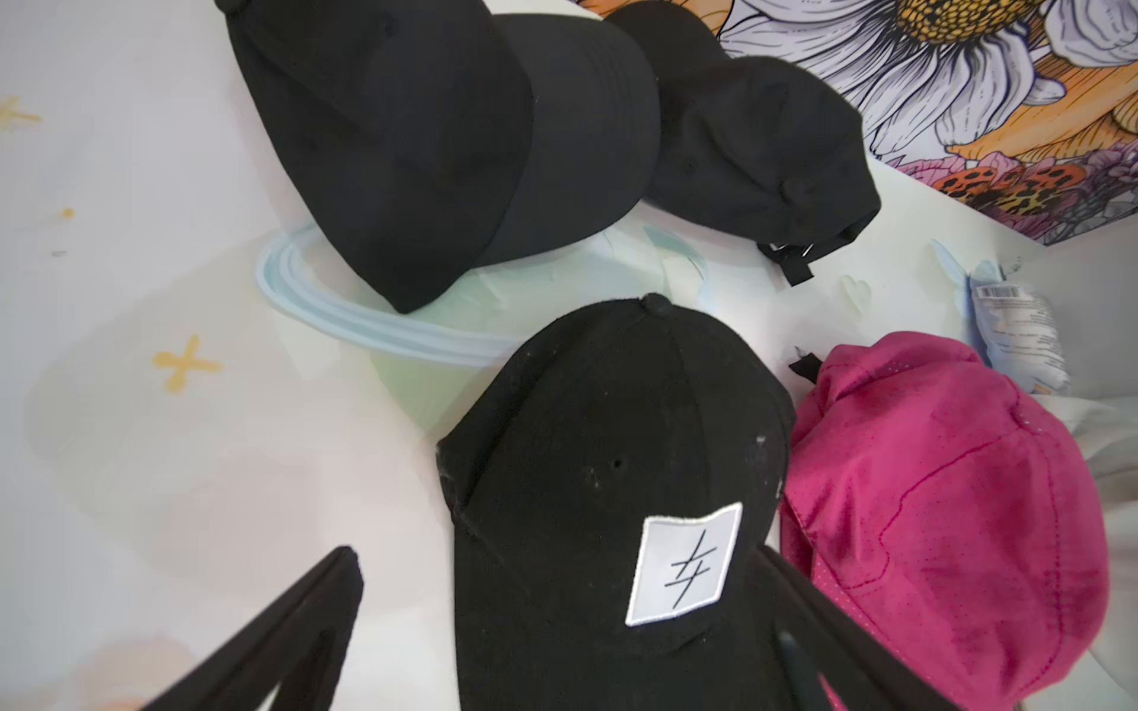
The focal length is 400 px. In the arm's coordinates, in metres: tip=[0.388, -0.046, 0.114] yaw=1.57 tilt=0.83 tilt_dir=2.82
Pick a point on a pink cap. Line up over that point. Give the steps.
Pink cap: at (942, 512)
Going straight down, the gripper lands at: (493, 530)
Gap right in the image ≈ 0.255 m
Gap up in the image ≈ 0.002 m
Image right, in the arm's axes = (cos(yaw), sin(yaw)) = (cos(1.57), sin(1.57)) = (0.001, 1.000)
Image up, in the arm's axes = (-sin(yaw), cos(yaw)) = (-1.000, 0.001)
Move = gap right * image right + gap up * image up = 0.255 * (0.001, 1.000) + 0.002 * (-1.000, 0.001) = (-0.002, 0.255) m
Target = tip + move = (0.388, -0.046) + (-0.002, 0.255) = (0.386, 0.209) m
Distance to move = sqrt((-0.002)^2 + 0.255^2) = 0.255 m
Lined up before the move (within 0.02 m)? 0.255 >= 0.02, so no
